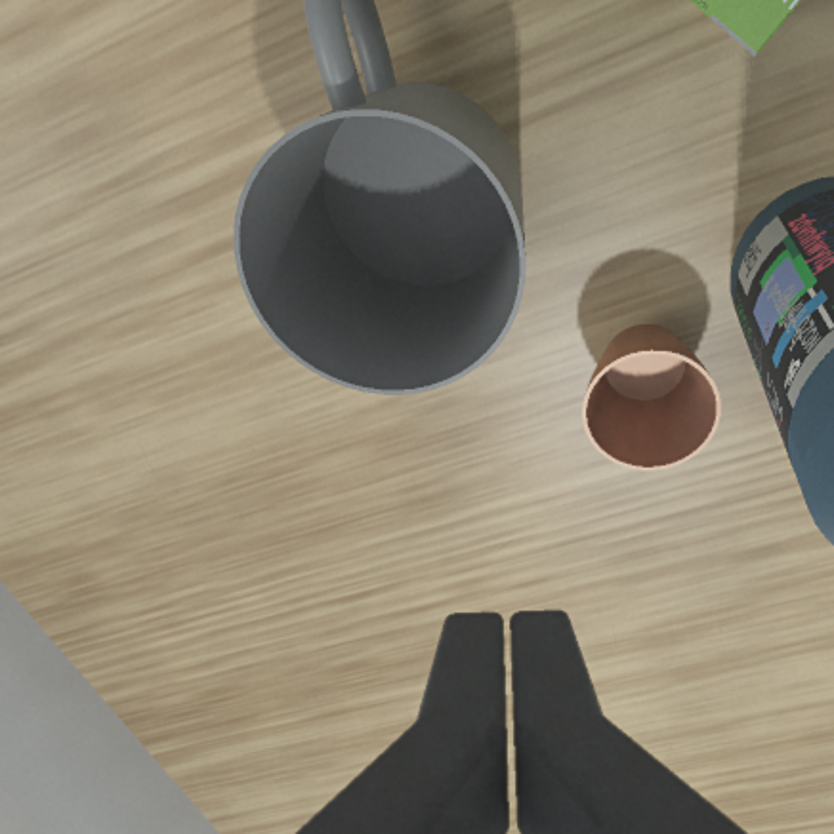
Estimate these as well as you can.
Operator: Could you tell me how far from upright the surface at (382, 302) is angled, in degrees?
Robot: 4 deg
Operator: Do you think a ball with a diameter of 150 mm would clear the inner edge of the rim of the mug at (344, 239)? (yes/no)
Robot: no
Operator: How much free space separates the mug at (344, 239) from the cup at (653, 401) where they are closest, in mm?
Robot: 43 mm
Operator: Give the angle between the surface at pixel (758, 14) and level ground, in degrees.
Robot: 0 deg
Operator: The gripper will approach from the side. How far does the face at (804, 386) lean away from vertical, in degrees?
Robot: 1 deg
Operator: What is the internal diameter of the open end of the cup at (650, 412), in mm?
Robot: 45 mm
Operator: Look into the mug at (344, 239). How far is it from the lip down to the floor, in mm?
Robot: 74 mm
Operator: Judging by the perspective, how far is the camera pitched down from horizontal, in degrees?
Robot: 59 deg
